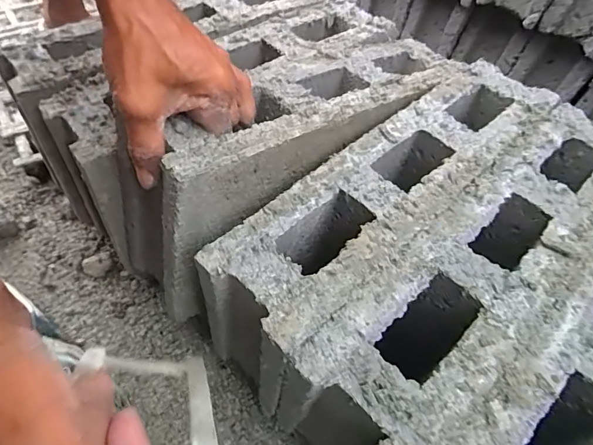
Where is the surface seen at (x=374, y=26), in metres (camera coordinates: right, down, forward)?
(0.092, -0.234, 0.501)

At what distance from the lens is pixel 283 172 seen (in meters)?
0.34

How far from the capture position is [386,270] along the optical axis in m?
0.30

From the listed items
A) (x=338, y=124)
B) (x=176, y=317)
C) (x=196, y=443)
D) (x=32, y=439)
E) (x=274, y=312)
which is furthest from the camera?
(x=176, y=317)

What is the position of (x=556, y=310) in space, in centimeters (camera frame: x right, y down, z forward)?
(17.9, 6.1, 29.8)

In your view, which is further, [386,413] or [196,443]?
[386,413]

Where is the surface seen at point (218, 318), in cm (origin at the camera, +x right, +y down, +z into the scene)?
(-6.5, 7.9, 33.8)

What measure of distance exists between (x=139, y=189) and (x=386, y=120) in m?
0.23

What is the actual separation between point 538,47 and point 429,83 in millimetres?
316

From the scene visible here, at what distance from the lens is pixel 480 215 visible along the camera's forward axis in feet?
1.12

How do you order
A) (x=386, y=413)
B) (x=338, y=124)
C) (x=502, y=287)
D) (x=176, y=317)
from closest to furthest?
1. (x=386, y=413)
2. (x=502, y=287)
3. (x=338, y=124)
4. (x=176, y=317)

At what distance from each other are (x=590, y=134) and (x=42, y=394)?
487 millimetres

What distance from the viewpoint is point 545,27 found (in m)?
0.59

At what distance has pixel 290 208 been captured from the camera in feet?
1.04

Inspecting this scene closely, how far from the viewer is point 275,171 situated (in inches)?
12.99

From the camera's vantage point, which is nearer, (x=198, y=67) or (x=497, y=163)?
(x=198, y=67)

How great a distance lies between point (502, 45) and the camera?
0.67 meters

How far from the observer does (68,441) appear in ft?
0.49

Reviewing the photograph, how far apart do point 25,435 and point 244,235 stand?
0.582 ft

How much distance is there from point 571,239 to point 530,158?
8.9cm

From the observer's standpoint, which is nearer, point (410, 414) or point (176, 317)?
point (410, 414)

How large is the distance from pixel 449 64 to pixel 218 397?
18.34 inches

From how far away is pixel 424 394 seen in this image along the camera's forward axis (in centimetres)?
25.0
